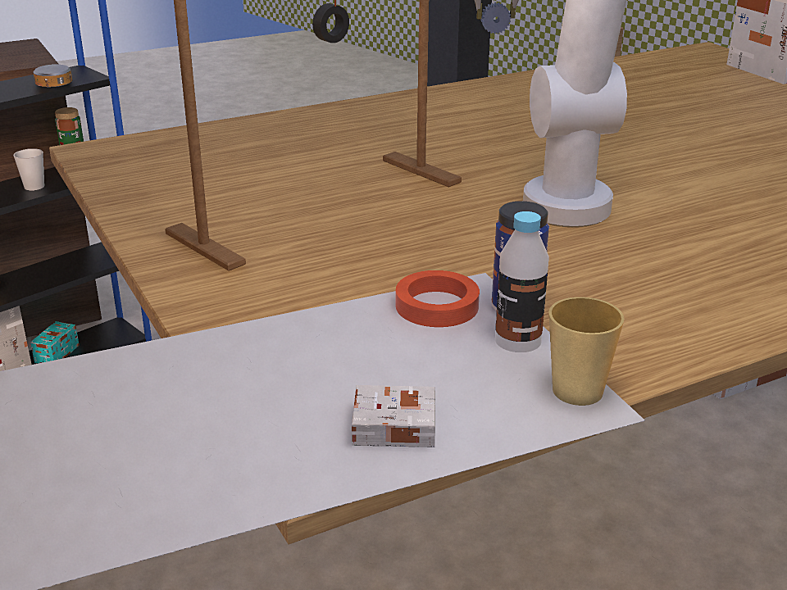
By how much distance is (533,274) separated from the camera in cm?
112.9

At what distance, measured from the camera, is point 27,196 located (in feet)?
7.82

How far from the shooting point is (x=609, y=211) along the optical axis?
1510 millimetres

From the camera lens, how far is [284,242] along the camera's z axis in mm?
1441

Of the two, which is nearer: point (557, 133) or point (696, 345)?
point (696, 345)

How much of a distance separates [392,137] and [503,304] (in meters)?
0.74

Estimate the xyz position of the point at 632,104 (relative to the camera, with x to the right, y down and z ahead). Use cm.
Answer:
(48.4, -38.6, 199.9)

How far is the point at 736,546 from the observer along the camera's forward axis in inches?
81.33

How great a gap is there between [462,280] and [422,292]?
5.7 centimetres

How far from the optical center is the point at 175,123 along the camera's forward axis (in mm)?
4361

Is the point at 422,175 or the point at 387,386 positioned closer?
the point at 387,386

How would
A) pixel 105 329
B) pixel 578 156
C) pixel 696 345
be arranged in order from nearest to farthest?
pixel 696 345 → pixel 578 156 → pixel 105 329

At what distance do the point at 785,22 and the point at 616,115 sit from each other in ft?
2.90

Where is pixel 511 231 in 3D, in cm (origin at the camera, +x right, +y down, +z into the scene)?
(14.2, -7.7, 119.2)

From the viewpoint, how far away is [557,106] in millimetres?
1403

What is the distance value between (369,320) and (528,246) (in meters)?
0.24

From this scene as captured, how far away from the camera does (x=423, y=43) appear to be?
1565mm
